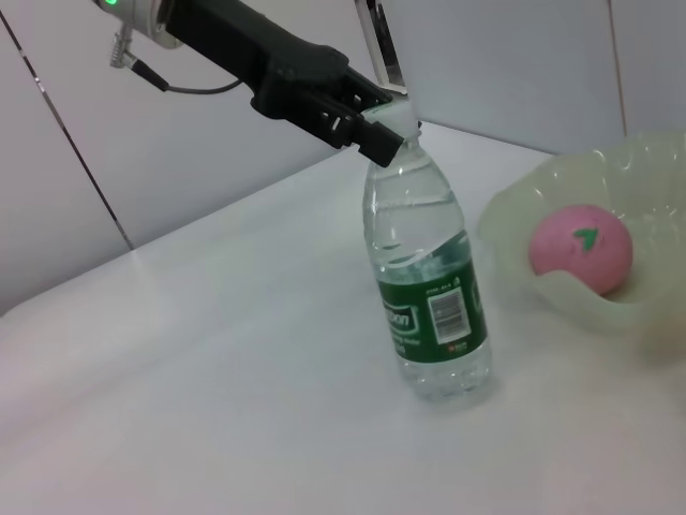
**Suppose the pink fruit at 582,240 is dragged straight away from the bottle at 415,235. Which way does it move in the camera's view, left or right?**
Right

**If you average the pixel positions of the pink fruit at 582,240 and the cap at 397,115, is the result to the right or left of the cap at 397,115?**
Right

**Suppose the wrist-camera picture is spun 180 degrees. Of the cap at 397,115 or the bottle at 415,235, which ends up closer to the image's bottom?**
The cap

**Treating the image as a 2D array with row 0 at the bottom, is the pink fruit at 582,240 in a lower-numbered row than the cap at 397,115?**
Yes

